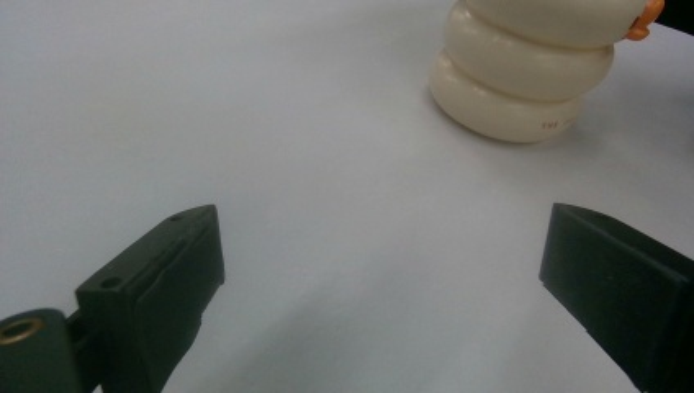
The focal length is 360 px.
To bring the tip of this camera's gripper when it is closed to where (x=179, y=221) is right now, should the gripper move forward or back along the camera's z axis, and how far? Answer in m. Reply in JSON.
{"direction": "back", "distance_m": 0.032}

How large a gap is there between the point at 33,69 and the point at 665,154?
1.396 feet

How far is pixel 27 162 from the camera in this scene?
0.171m

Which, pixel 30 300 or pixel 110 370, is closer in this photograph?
pixel 110 370

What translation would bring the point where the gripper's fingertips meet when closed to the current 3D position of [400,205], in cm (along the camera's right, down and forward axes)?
(1.8, -0.3, 7.2)

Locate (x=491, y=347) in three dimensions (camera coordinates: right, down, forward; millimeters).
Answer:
(58, 60, 141)

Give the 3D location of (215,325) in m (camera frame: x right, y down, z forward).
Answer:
(-0.050, 0.048, 0.133)

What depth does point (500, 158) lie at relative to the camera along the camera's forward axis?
0.733 feet

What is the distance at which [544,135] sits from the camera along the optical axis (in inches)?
8.73

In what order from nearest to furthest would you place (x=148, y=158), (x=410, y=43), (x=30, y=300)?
(x=30, y=300) < (x=148, y=158) < (x=410, y=43)

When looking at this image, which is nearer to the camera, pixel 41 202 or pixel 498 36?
pixel 41 202

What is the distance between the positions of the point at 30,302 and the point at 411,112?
22.0cm

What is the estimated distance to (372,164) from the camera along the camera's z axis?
203 millimetres

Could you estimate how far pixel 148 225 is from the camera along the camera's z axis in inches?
6.20

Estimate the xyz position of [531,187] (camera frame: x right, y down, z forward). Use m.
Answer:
(0.108, -0.006, 0.208)

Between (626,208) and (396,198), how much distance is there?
13.9 centimetres

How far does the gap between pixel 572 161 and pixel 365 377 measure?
0.642 feet

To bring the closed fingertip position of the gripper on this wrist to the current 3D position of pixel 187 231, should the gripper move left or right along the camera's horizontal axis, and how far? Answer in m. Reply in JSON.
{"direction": "left", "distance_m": 0.045}

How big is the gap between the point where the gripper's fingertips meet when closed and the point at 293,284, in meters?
0.055

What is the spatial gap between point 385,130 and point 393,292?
11.2 centimetres

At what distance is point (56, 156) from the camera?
17.6cm

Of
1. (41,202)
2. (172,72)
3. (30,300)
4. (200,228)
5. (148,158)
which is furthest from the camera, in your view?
(172,72)

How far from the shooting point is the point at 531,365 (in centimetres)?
13.8

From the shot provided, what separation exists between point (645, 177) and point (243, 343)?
0.859ft

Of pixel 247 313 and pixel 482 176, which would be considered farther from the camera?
pixel 482 176

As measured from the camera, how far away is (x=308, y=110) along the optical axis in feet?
0.752

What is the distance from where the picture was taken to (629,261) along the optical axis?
62 millimetres
